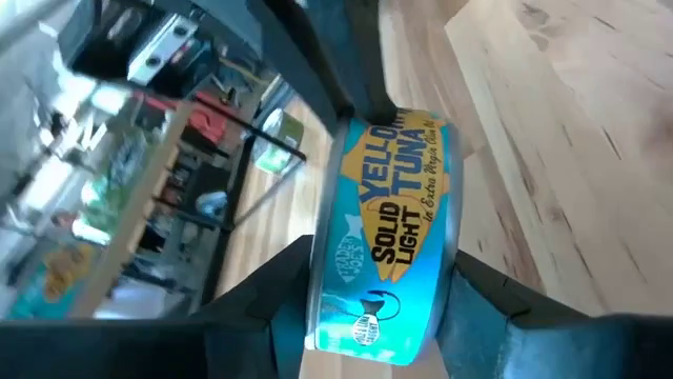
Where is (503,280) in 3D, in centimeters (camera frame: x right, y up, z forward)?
(3.6, -1.9, 7.4)

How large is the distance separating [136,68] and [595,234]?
206 millimetres

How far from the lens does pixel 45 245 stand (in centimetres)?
22.7

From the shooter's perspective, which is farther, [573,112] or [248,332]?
[573,112]

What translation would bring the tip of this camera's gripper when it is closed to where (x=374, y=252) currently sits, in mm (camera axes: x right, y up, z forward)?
(-1, 5, -28)

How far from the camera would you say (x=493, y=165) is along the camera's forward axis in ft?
0.603

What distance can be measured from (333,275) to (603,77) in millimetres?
162

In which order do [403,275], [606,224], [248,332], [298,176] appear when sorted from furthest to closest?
[298,176], [606,224], [403,275], [248,332]

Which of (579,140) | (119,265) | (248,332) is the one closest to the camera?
(248,332)

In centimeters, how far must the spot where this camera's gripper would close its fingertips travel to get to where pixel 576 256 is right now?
8.7

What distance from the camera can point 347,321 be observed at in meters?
0.083

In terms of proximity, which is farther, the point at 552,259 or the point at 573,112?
the point at 573,112

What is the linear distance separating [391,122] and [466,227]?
0.109 m

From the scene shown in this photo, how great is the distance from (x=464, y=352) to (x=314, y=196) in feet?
0.915

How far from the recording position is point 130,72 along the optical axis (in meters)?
0.153

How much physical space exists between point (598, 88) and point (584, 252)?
0.257 ft

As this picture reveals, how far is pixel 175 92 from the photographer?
17.3 cm

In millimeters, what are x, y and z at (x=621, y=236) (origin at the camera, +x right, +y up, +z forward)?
(104, -16, 124)

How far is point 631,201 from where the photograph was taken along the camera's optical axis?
0.413 feet

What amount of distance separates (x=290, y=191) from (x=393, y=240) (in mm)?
335

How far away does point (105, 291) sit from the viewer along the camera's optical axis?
8.44 inches

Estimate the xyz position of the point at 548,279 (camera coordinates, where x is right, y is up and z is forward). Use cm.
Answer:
(8.5, -3.5, 13.7)

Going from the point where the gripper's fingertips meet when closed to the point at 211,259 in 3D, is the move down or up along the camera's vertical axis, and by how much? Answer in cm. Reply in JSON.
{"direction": "down", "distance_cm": 7.9}

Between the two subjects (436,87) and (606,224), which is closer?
(606,224)

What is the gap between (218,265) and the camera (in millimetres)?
492

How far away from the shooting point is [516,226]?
0.519 ft

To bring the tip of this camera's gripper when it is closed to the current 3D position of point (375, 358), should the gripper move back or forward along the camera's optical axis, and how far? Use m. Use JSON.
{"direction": "back", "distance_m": 0.019}
